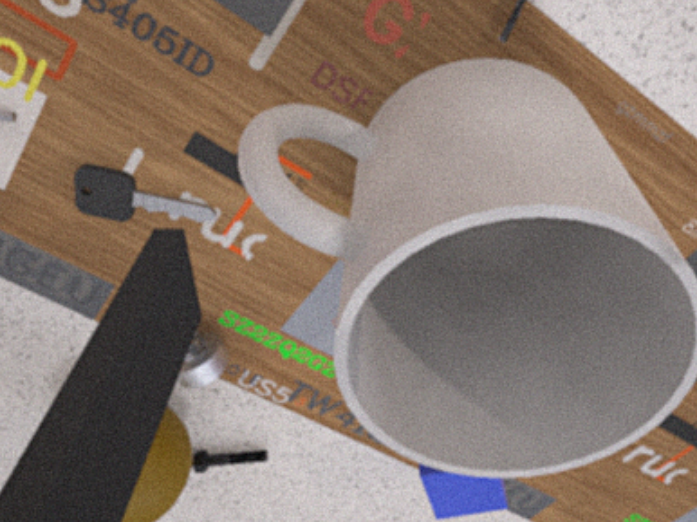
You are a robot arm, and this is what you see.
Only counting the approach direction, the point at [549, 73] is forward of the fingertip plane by 106mm.
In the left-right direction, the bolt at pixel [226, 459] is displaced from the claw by 99mm left.
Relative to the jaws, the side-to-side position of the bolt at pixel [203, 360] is 93mm left.
